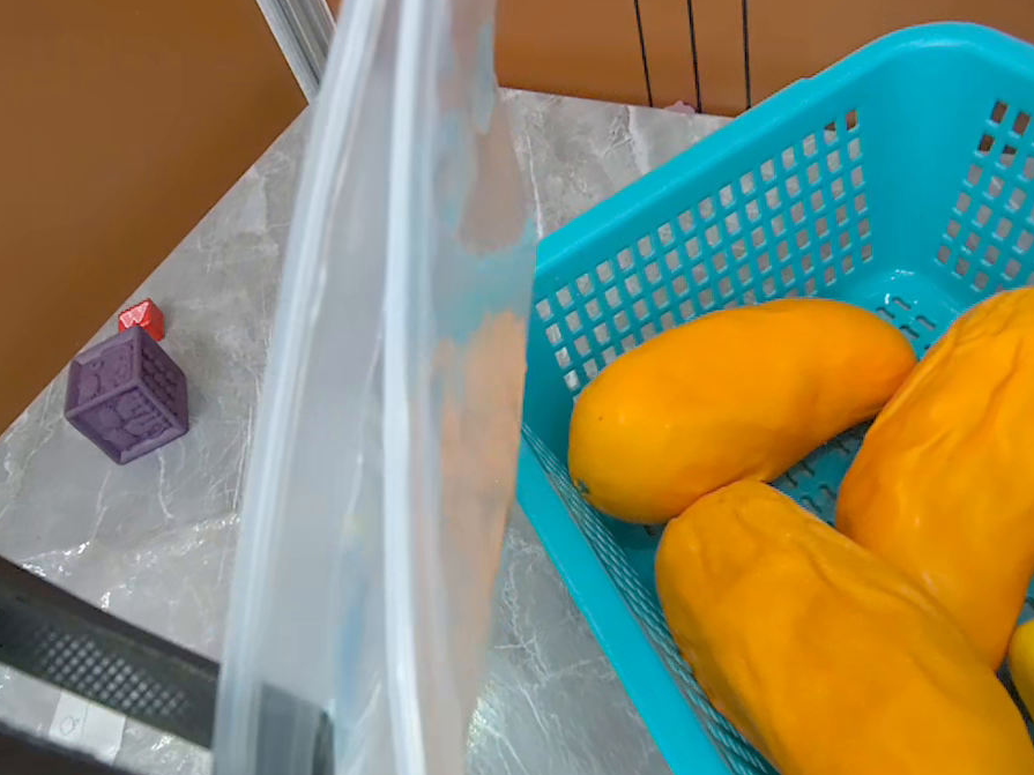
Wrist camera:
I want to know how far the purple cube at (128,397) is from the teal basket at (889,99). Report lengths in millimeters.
Somewhere around 434 millimeters.
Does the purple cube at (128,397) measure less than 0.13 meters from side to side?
yes
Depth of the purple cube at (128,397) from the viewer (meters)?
About 0.491 meters from the camera.
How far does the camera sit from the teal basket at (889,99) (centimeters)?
The camera is 34.4 centimeters from the teal basket at (889,99).
